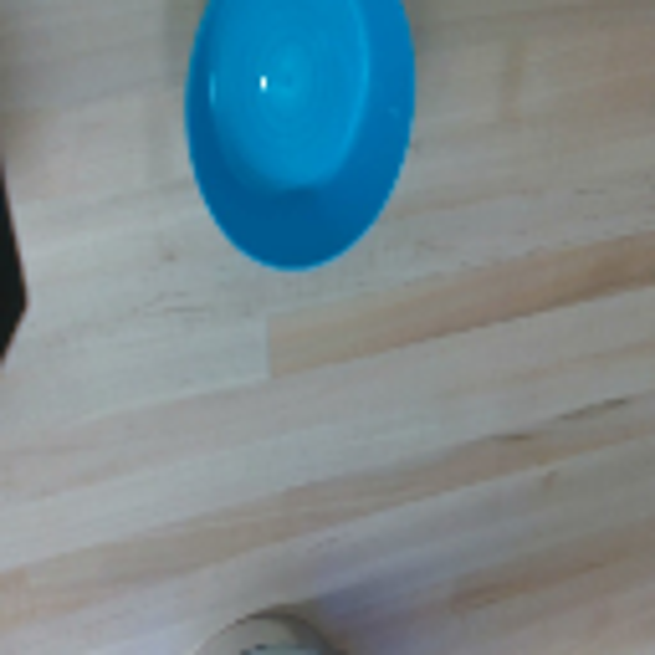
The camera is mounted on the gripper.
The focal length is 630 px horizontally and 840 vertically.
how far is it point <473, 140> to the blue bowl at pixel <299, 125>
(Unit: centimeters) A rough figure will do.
11

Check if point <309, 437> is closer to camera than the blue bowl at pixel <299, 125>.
No

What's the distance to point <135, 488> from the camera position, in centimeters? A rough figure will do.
38

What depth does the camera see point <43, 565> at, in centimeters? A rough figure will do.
38

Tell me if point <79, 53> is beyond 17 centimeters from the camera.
Yes

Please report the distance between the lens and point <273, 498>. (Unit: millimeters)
412

